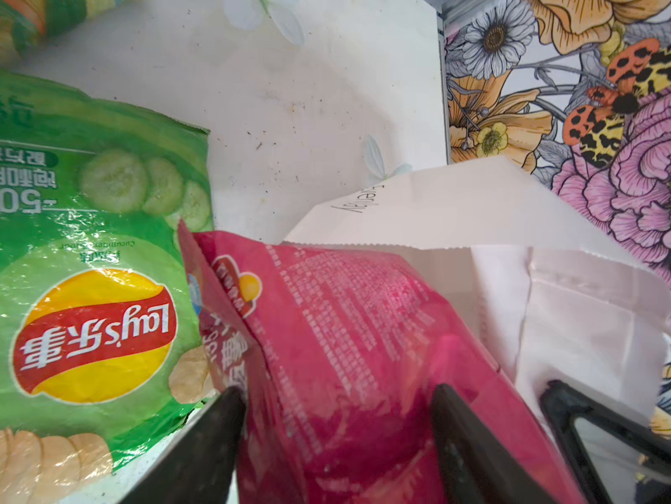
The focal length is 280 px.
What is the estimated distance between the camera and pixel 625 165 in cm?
38.9

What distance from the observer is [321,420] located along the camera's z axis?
73 mm

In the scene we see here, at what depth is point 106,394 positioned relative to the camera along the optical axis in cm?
17.4

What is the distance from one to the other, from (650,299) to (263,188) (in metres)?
0.276

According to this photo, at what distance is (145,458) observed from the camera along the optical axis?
0.737 ft

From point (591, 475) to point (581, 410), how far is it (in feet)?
0.085

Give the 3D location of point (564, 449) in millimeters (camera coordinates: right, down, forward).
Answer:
(115, 92, 143)

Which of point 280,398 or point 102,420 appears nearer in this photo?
point 280,398

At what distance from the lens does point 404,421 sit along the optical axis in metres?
0.084

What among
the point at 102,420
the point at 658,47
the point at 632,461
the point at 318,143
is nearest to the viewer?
the point at 632,461

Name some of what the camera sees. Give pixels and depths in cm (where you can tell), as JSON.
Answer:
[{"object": "paper bag", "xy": [578, 305], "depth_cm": 14.5}, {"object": "pink packet", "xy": [339, 322]}]

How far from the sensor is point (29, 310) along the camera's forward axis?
15.6 cm

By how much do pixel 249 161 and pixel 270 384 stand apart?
0.785 feet

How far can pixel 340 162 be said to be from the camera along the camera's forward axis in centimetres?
34.4

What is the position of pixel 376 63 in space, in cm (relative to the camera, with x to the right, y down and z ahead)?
(5.7, -24.6, 38.5)

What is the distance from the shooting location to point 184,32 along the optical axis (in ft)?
0.783

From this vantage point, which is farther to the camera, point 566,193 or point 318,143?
point 566,193

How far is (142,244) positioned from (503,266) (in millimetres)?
228
